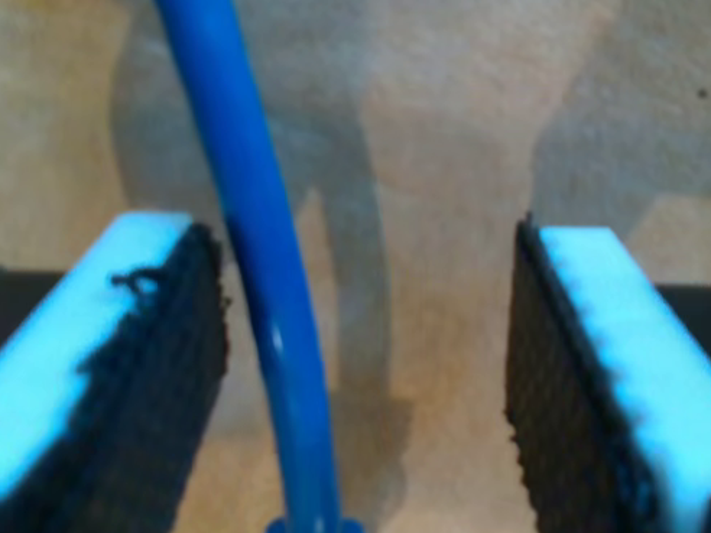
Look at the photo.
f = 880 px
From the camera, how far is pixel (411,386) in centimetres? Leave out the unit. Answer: 13.4
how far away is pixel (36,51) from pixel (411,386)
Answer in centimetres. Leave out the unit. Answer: 6.9
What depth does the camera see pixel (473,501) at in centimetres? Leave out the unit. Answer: 14.3
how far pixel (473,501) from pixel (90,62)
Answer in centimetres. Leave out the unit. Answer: 8.8
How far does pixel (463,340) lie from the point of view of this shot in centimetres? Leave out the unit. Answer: 12.9
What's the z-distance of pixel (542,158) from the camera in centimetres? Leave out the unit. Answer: 11.5
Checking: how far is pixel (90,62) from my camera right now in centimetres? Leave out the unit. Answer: 10.9
